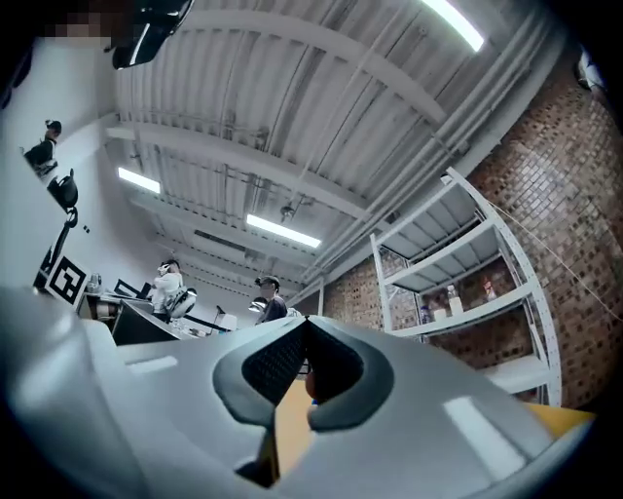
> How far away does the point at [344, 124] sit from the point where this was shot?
125.5 cm, roughly.
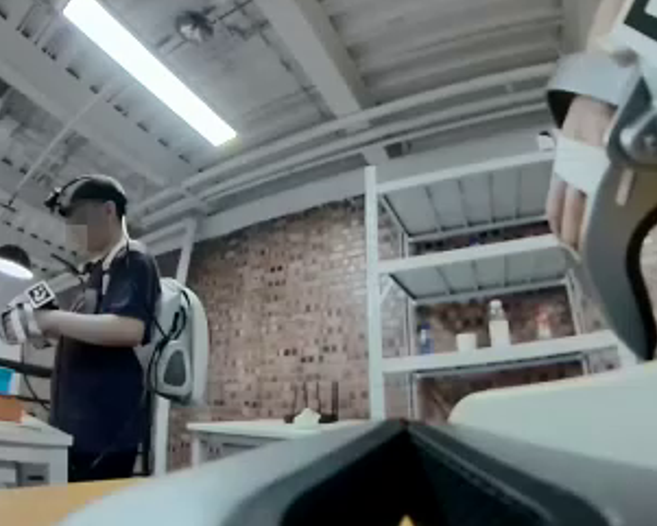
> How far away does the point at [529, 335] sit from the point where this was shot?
136.6 cm, roughly.
